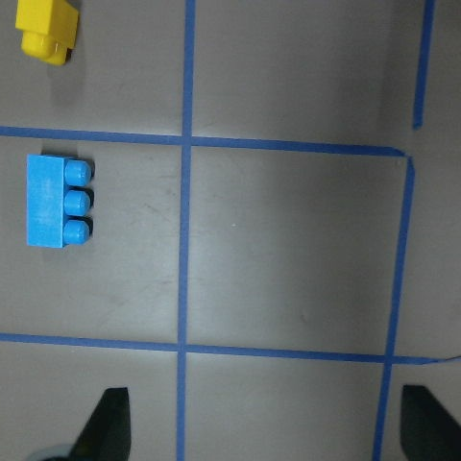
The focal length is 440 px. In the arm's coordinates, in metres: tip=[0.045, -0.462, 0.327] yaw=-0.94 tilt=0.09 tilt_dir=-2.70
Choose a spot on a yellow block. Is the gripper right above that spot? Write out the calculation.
Yellow block: pixel (48, 21)
Spot straight below the gripper: (249, 223)
Gap right in the image ≈ -0.185 m
Gap up in the image ≈ 0.197 m
Image right, in the arm's axes = (cos(yaw), sin(yaw)) = (cos(-0.94), sin(-0.94)) = (0.590, -0.808)
Image up, in the arm's axes = (-sin(yaw), cos(yaw)) = (0.808, 0.590)
Move = gap right * image right + gap up * image up = -0.185 * (0.590, -0.808) + 0.197 * (0.808, 0.590) = (0.050, 0.266) m
Goal = tip + move = (0.045, -0.462) + (0.050, 0.266) = (0.095, -0.196) m
Distance to move = sqrt(0.050^2 + 0.266^2) = 0.271 m
Lined up (within 0.02 m)? 0.271 >= 0.02, so no
